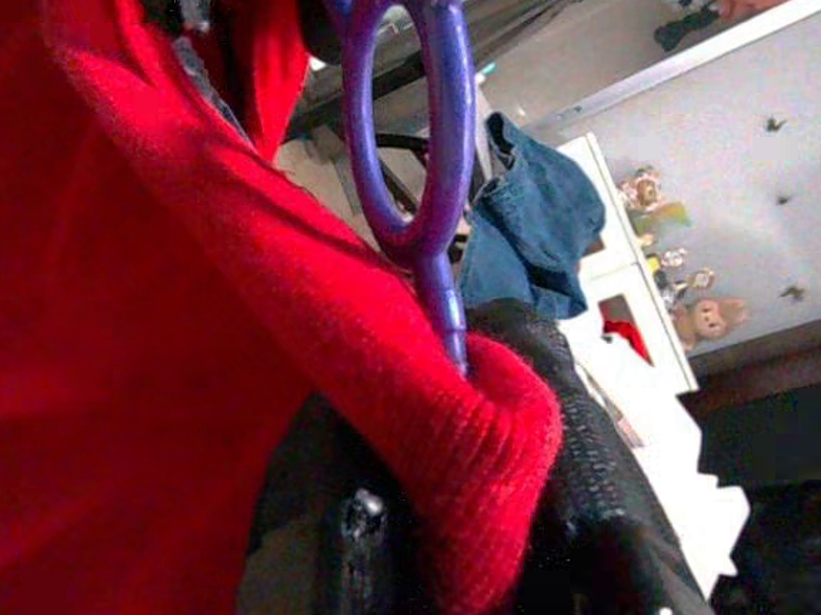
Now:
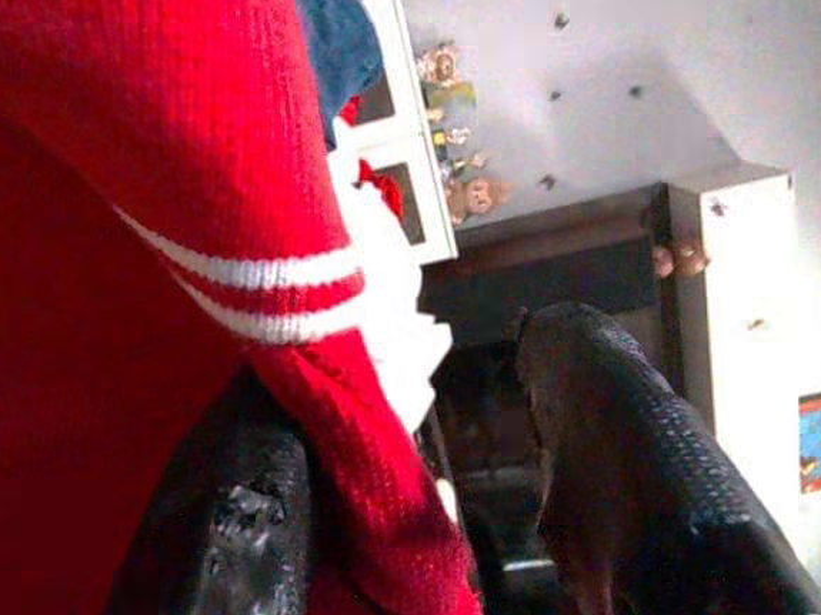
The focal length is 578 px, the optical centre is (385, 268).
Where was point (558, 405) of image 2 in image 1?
on the gripper
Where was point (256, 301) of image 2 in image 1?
moved
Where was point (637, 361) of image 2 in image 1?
on the gripper
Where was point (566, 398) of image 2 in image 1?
on the gripper
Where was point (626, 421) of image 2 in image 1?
on the gripper
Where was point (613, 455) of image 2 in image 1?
on the gripper
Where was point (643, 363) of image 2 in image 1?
on the gripper
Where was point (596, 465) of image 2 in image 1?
on the gripper
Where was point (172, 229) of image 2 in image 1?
on the gripper
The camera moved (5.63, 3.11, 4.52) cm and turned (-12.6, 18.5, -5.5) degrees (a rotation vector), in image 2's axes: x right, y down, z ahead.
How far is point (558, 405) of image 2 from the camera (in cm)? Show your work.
In image 1: it moves with the camera, so can't triangulate
Depth by eye ≈ 7.6 cm
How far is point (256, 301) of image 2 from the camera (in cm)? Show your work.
In image 1: it moved, so can't triangulate
Depth by eye ≈ 6.2 cm
